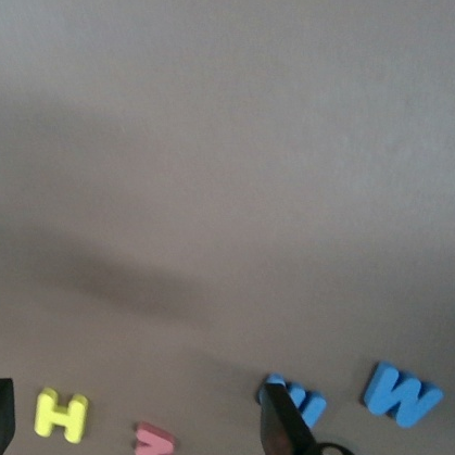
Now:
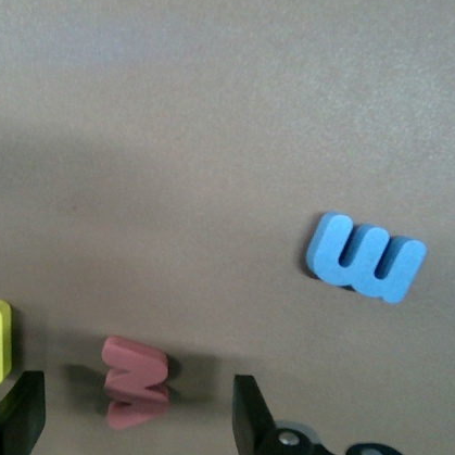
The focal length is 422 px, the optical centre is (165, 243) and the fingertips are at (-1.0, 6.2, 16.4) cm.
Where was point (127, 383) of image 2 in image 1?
[148, 451]
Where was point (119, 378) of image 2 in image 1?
[144, 448]
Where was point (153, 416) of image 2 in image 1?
out of view
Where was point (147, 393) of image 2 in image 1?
out of view
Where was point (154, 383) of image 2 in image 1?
[165, 453]
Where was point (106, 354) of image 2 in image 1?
[138, 433]
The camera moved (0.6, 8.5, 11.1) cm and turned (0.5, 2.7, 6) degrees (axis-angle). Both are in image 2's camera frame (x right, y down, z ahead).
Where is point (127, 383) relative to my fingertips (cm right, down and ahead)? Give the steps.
In image 1: (148, 451)
Lens distortion: small
Without the rotation = (148, 451) rotated by (-0.5, -2.7, -6) degrees = (150, 458)
Disparity in y = 458 − 383 = 75 px
Pixels from centre = 458 − 243 = 215 px
Depth = (focal length × move down − pixels from centre × move ahead) ÷ disparity = (422 × 8.5 − 215 × 11.1) ÷ 75 = (3587 − 2386.5) ÷ 75 = 1200.5 ÷ 75 = 16.0 cm
Right of the camera = (x − centre x) × depth ÷ focal length = (127 − 165) × 16.0 ÷ 422 = -1.4 cm
Down from the camera = (y − centre y) × depth ÷ focal length = (383 − 243) × 16.0 ÷ 422 = 5.3 cm
From the fingertips = (right, down, depth) − fingertips = (-1.4, 5.3, 16.0) − (-1.0, 6.2, 16.4) = (-0.4, -0.9, -0.4) cm
Between the fingers? yes
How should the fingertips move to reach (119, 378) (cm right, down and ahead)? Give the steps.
In image 1: (144, 448)
Lens distortion: small
Without the rotation = (144, 448) rotated by (-0.5, -2.7, -6) degrees = (146, 455)
Disparity in y = 455 − 378 = 77 px
Pixels from centre = 455 − 243 = 212 px
Depth = (focal length × move down − pixels from centre × move ahead) ÷ disparity = (422 × 8.5 − 212 × 11.1) ÷ 77 = (3587 − 2353.2) ÷ 77 = 1233.8 ÷ 77 = 16.0 cm
Right of the camera = (x − centre x) × depth ÷ focal length = (119 − 165) × 16.0 ÷ 422 = -1.7 cm
Down from the camera = (y − centre y) × depth ÷ focal length = (378 − 243) × 16.0 ÷ 422 = 5.1 cm
From the fingertips = (right, down, depth) − fingertips = (-1.7, 5.1, 16.0) − (-1.0, 6.2, 16.4) = (-0.7, -1.1, -0.4) cm
Between the fingers? maybe
